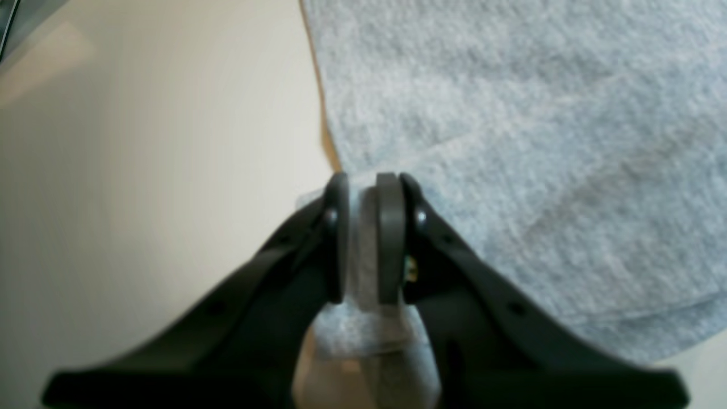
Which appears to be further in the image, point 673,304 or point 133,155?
point 133,155

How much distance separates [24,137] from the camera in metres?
0.310

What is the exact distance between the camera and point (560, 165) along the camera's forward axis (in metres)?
0.110

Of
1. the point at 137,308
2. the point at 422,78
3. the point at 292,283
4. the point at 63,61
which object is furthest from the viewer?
the point at 63,61

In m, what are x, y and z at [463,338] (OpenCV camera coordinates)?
(0.021, 0.030, 0.070)

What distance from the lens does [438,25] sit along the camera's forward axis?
13.8 cm

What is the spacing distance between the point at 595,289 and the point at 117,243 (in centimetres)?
29.3

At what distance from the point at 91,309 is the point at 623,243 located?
32.9 cm

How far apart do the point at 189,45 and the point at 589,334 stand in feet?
0.926

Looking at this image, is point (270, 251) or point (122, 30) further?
point (122, 30)

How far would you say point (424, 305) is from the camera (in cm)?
9.1

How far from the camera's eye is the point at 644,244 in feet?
0.313

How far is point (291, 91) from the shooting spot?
0.174 metres

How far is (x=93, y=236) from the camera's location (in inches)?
9.54

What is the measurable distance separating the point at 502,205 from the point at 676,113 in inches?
2.34

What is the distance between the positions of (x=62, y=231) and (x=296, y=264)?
0.998 feet

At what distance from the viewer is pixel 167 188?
21.3 cm

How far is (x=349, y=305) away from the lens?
0.391 feet

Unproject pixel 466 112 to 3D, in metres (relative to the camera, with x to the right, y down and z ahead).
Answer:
(0.040, -0.040, 0.128)

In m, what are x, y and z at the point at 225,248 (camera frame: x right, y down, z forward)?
(-0.086, 0.024, 0.184)

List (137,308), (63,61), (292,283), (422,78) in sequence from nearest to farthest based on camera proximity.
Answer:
(292,283) → (422,78) → (137,308) → (63,61)

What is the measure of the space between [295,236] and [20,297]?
1.173ft

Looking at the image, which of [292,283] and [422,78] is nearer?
[292,283]
